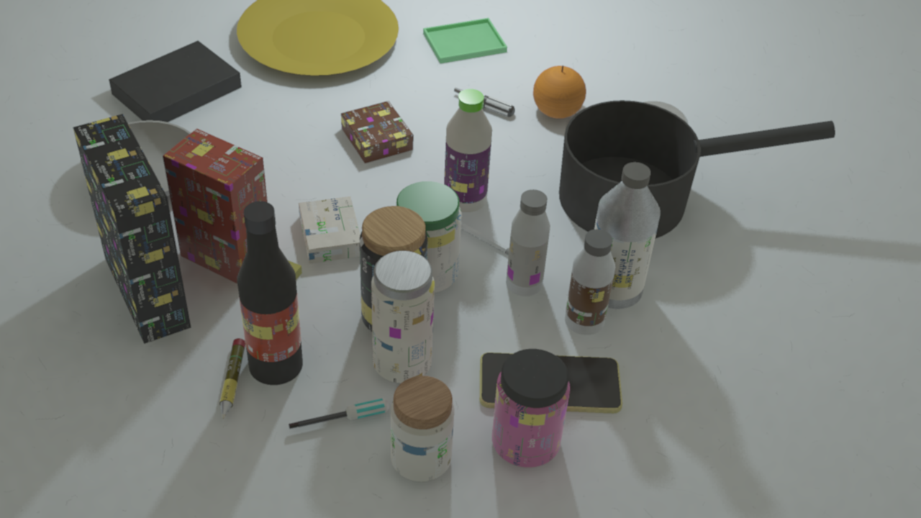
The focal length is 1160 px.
Please report the distance between the lens and the box at x=329, y=229. Round it. About 141 centimeters from the camera.
Compute the depth of the surface at x=64, y=320 in camera coordinates. Round it. Roughly 132 centimeters.
depth of the pot at x=653, y=146
Round it. It's 153 centimeters away.
Find the distance between the tray at x=465, y=40 and the camera. Round it. That's 175 centimeters.
